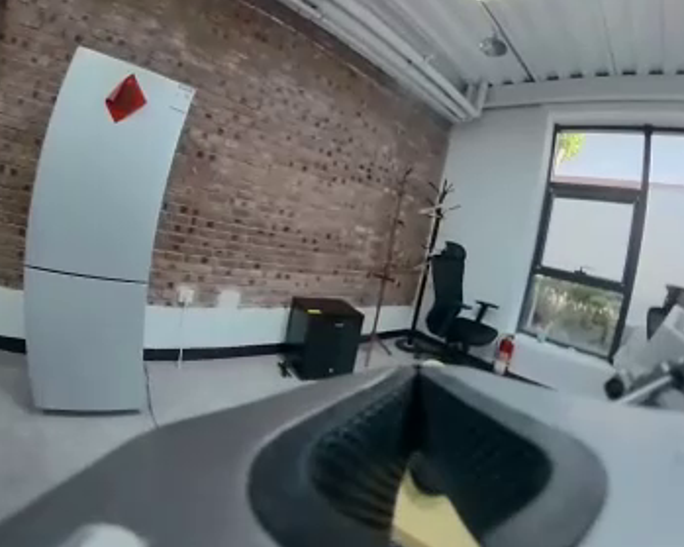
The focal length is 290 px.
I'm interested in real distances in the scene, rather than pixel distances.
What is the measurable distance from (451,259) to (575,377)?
1450mm

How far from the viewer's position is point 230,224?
1.88 meters

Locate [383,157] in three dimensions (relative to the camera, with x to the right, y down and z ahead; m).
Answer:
(0.341, -1.017, 2.422)

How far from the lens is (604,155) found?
5.834 ft

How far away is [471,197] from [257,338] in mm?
2309

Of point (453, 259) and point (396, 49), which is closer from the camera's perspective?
point (396, 49)

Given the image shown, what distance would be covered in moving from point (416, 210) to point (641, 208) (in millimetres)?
2102

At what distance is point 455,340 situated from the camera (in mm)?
2281

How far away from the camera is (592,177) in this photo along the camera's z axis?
1.89m

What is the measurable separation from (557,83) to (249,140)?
8.633ft

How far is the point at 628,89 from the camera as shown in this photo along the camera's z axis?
1.30 m

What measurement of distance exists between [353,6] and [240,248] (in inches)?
68.49

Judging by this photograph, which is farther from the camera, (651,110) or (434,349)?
(434,349)

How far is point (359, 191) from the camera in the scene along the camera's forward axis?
2382mm

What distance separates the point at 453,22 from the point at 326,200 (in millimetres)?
1761

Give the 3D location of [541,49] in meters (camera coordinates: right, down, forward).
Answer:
(1.534, -1.763, 1.532)

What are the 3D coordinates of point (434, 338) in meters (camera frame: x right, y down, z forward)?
(0.902, 0.674, 2.860)

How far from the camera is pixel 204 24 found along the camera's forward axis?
1364mm

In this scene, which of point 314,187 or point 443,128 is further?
point 443,128

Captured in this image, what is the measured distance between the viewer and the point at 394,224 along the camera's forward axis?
2364 millimetres

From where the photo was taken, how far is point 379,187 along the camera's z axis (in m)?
2.49
